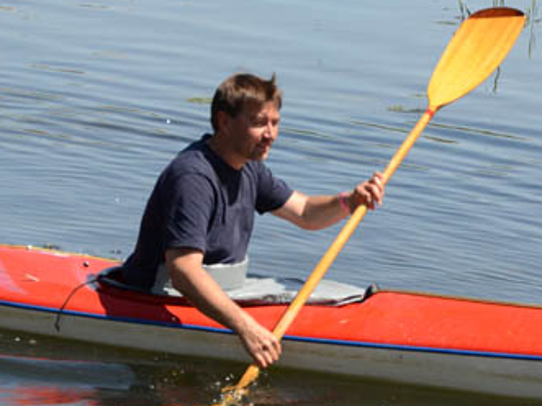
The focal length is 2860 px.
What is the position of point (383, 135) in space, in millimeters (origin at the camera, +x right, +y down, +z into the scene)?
(706, -424, 17867)

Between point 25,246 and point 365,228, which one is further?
point 365,228

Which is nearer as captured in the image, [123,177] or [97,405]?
[97,405]

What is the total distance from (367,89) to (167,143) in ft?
11.9

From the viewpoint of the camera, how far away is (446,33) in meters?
24.1

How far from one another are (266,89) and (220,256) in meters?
0.91

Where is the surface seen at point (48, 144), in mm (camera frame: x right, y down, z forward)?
(-1277, -333, 16415)

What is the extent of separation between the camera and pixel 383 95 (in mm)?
19879

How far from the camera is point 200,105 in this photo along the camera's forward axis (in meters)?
18.6

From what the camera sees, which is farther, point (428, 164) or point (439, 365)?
point (428, 164)

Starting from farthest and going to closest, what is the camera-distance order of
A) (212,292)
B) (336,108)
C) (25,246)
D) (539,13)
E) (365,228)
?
(539,13)
(336,108)
(365,228)
(25,246)
(212,292)

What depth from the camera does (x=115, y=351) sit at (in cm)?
1104

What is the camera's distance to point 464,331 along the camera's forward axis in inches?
416

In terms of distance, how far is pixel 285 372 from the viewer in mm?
10842

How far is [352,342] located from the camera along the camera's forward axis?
10636mm

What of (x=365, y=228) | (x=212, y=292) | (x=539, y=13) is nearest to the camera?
(x=212, y=292)

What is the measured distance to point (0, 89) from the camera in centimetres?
1857

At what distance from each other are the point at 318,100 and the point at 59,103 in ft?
6.65

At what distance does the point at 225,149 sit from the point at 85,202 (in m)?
4.84

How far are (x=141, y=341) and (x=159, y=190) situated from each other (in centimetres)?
112

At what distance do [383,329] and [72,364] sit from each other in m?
1.19

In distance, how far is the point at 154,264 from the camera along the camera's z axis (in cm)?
1066

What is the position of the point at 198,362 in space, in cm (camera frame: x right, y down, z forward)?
(-28, 61, 1096)
